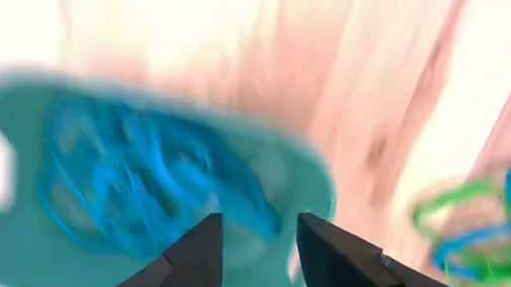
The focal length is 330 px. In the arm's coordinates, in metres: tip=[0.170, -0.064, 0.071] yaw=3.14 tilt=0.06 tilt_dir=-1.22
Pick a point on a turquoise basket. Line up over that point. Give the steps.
Turquoise basket: pixel (25, 257)
Where the gripper would land: (251, 174)
Offset right in the picture ≈ -0.112 m
Offset up in the picture ≈ -0.035 m
Picture right, in the arm's axes = (cos(yaw), sin(yaw)) = (cos(3.14), sin(3.14)) = (-1.000, 0.002)
Picture up, in the arm's axes = (-sin(yaw), cos(yaw)) = (-0.002, -1.000)
Move = offset right × picture right + offset up × picture up = -0.112 × (-1.000, 0.002) + (-0.035) × (-0.002, -1.000) = (0.112, 0.035) m
Goal = tip + move = (0.170, -0.064) + (0.112, 0.035) = (0.282, -0.029) m
Distance to move = √(0.112² + 0.035²) = 0.117 m
Already lined up (within 0.02 m)? 0.117 ≥ 0.02, so no
